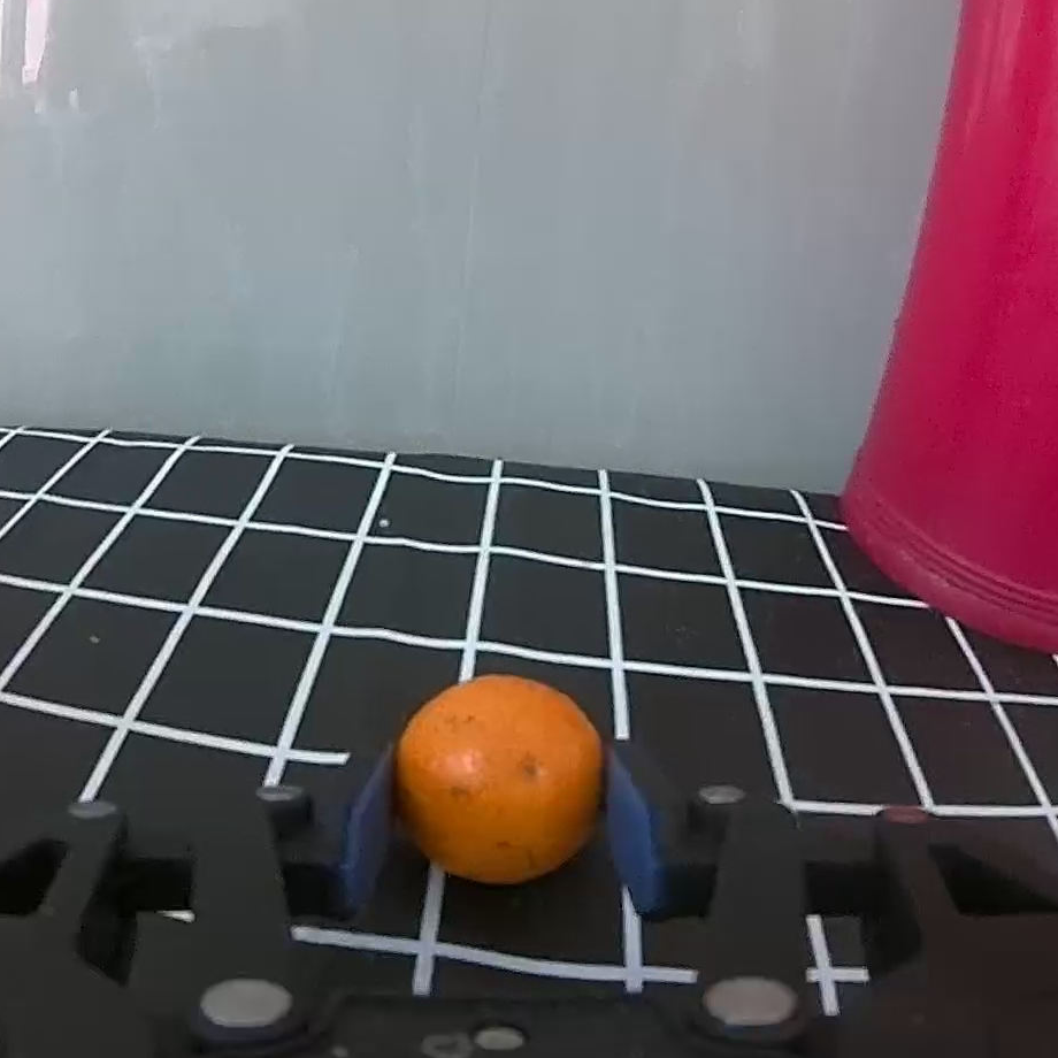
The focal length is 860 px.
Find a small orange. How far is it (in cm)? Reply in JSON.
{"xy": [499, 761], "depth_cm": 12.5}
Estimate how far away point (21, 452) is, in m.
0.29
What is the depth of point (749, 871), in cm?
7.7
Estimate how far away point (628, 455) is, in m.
0.34
